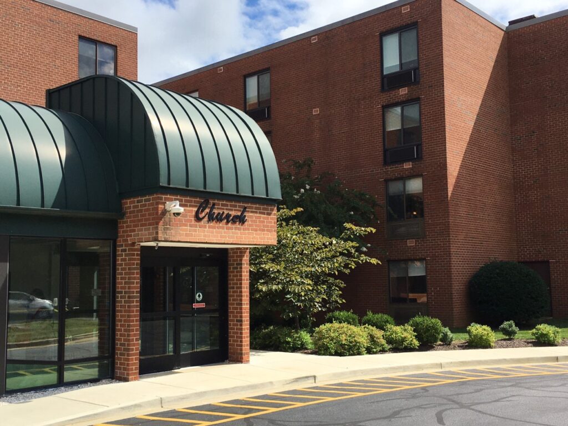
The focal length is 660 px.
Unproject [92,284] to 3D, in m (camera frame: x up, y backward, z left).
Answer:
(-1.37, -12.55, 3.64)

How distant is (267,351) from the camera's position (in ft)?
55.9

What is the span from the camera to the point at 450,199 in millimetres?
23328

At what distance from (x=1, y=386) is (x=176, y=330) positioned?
12.2ft

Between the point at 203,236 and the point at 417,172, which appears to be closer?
the point at 203,236

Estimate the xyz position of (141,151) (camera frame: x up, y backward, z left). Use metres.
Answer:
(1.15, -12.37, 2.68)

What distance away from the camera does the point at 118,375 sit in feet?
41.1

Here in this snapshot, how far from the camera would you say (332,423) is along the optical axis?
908 cm

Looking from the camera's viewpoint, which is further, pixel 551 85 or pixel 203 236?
pixel 551 85

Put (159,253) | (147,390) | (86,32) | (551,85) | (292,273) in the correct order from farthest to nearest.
(551,85) → (86,32) → (292,273) → (159,253) → (147,390)

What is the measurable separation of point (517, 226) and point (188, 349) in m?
17.2

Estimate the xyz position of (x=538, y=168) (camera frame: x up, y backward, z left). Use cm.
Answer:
(177, -2614, -1007)

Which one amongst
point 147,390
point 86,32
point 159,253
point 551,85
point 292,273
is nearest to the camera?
point 147,390

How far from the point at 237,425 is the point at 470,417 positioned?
3.25 metres

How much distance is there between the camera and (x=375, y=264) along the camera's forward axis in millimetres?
24625

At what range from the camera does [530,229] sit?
26.4 m

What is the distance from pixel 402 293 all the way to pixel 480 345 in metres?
6.55

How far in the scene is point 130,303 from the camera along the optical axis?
1247 cm

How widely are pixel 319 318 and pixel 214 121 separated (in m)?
13.6

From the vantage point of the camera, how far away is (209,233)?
12.8 metres

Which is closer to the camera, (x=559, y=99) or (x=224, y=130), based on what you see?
(x=224, y=130)

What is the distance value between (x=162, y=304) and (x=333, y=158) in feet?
47.8

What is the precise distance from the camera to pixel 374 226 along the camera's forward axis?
2509 centimetres
